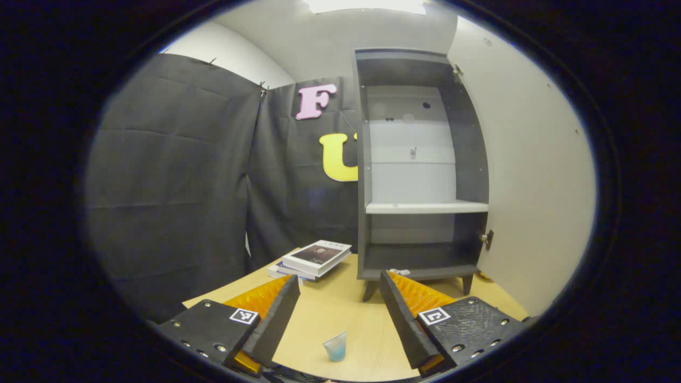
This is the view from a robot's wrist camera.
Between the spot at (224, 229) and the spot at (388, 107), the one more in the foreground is the spot at (388, 107).
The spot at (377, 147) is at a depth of 73.6cm.
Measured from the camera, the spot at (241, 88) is 96.7cm away.
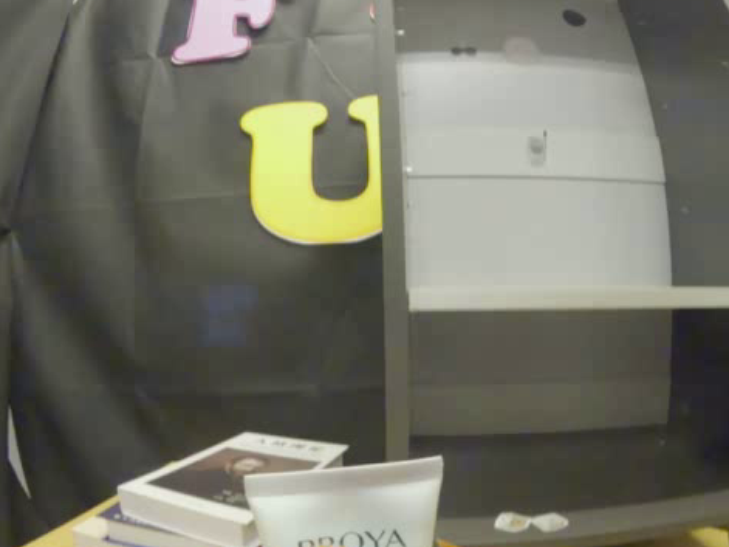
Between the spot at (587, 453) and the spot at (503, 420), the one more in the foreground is the spot at (587, 453).
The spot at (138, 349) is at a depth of 92.9cm.
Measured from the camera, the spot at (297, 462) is 60.5cm away.
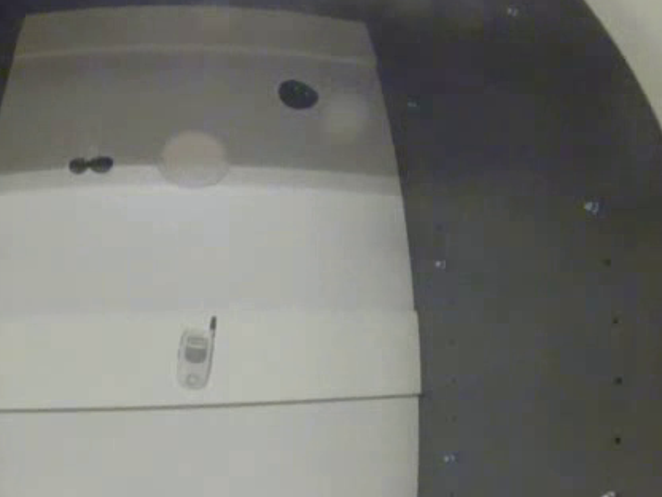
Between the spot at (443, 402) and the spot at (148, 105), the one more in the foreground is the spot at (443, 402).
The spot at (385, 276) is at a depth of 46.7cm.
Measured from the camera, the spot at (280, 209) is 45.9cm away.
